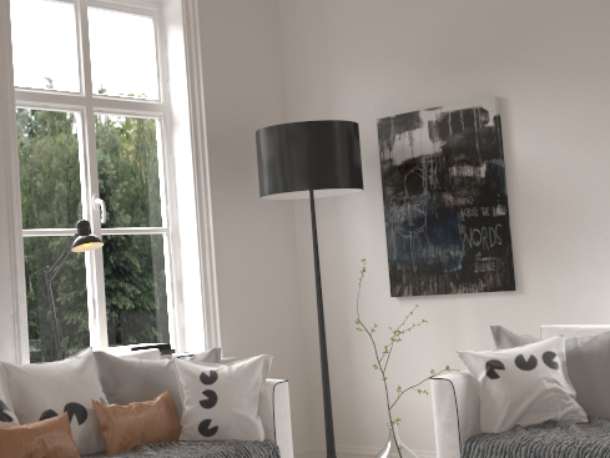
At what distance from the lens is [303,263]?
602cm

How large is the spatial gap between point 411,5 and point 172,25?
47.7 inches

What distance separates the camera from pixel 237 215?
572 centimetres

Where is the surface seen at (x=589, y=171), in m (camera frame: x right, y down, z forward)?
(1.25, -0.25, 4.96)

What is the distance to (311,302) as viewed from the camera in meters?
5.99

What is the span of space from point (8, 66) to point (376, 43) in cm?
194

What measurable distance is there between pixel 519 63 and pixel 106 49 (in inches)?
78.1

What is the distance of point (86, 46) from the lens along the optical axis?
5.26 m

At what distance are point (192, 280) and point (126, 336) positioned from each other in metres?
0.45

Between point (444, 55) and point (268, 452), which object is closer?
point (268, 452)

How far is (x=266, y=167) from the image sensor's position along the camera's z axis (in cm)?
520

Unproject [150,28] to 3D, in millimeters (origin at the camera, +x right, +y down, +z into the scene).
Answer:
(-797, -1036, 5640)

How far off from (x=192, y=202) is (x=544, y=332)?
1.91m

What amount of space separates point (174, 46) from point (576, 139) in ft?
6.71

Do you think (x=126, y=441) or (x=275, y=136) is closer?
(x=126, y=441)

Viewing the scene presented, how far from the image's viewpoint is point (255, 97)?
232 inches

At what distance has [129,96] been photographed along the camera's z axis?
215 inches

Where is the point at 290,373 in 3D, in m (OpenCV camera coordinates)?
(-0.08, 0.77, 5.92)

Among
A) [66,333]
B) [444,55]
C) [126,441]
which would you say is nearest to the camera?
[126,441]

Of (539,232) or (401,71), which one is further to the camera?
(401,71)

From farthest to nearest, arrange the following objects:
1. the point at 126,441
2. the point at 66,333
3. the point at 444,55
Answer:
the point at 444,55 → the point at 66,333 → the point at 126,441

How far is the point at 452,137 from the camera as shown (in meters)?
5.37

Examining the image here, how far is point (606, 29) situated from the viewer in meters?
4.90
